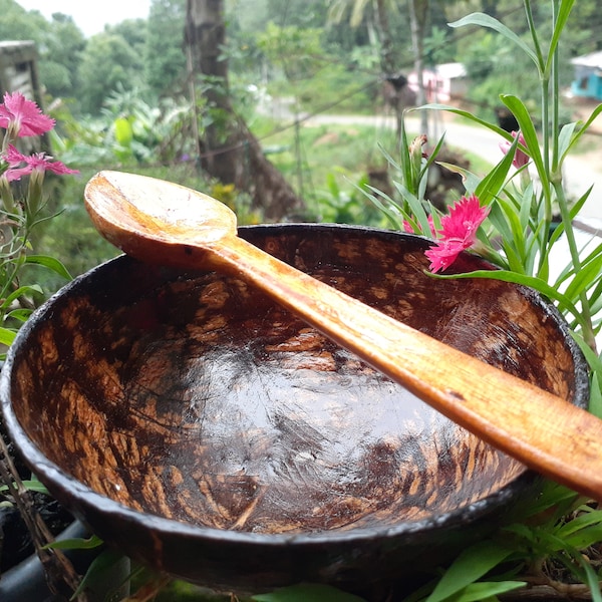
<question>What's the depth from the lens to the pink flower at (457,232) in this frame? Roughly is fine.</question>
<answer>The pink flower at (457,232) is at a depth of 31 cm.</answer>
